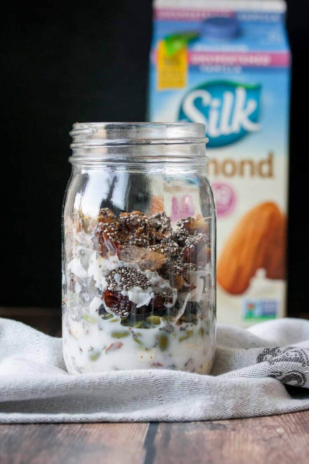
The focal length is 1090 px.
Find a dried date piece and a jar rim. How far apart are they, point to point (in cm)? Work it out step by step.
Dried date piece: pixel (141, 257), depth ≈ 54.9 cm
Jar rim: pixel (136, 133), depth ≈ 55.6 cm
Gap across the image ≈ 6.3 cm
Depth gap = 55.6 - 54.9 = 0.7 cm
Total distance = √(gap across the image² + depth gap²) = √(6.3² + 0.7²) = 6.3 cm
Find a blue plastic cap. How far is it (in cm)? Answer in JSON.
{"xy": [221, 28], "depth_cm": 82.6}
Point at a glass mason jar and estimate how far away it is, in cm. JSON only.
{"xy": [138, 250], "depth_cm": 54.8}
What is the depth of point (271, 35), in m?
0.823
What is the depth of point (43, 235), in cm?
93.7
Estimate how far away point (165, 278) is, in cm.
55.1
